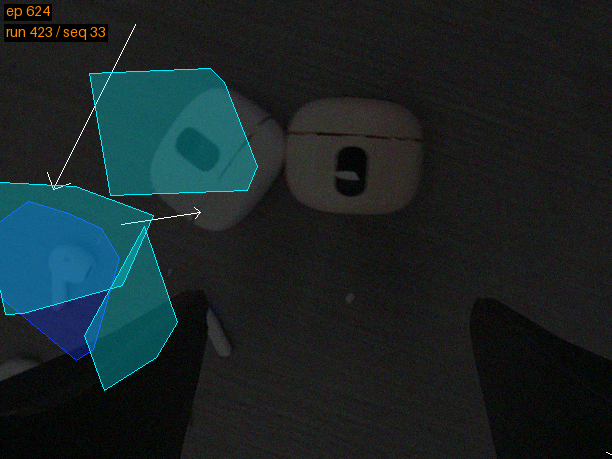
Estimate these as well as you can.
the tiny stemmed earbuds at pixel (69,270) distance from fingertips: 5.4 inches.
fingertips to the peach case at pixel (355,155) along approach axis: 2.8 inches.
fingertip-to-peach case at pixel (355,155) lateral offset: Right 0.2 inches.
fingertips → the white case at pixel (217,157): 3.4 inches.
